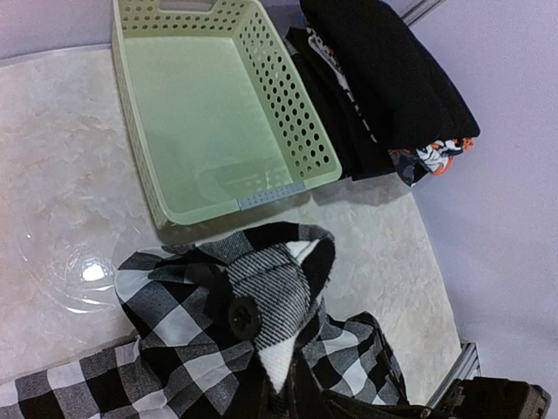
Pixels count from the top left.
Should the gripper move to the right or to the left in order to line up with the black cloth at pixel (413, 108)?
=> Right
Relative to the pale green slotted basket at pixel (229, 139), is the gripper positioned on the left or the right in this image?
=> Right
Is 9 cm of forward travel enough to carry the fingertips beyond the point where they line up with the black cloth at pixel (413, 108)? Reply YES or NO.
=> NO
